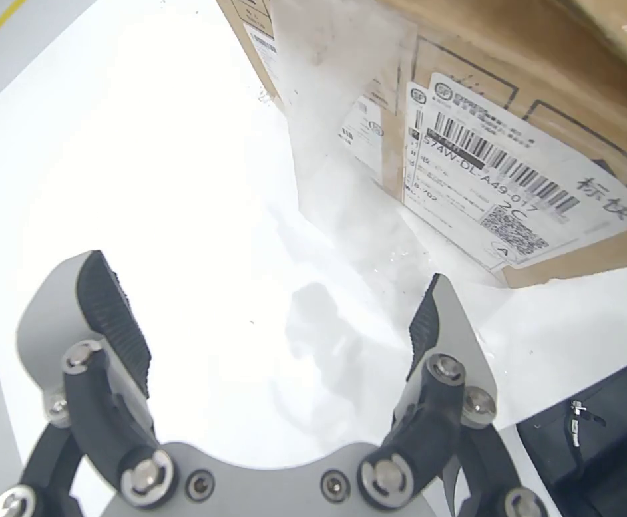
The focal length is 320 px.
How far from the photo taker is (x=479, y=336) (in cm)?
22.4

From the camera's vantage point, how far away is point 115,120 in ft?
1.03

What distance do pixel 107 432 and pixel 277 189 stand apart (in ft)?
0.75

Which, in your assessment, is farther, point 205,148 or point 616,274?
point 205,148

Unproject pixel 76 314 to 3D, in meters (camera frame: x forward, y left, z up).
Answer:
(0.076, 0.063, -0.015)

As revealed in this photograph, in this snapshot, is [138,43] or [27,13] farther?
[27,13]

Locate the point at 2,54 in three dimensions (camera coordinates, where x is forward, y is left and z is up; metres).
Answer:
(1.280, 1.510, 1.009)

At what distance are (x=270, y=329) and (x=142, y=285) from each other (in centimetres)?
13.2

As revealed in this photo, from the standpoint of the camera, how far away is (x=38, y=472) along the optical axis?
6.3 centimetres

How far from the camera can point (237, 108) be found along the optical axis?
0.943ft

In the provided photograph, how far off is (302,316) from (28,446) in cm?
32.1

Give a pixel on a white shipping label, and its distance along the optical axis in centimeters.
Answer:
(516,187), 12.8 centimeters

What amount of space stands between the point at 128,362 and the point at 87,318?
0.02m

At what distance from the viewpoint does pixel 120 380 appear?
77mm

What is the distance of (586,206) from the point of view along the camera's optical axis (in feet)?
0.35

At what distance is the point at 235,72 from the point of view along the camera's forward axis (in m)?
0.29

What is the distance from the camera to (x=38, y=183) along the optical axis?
0.32m
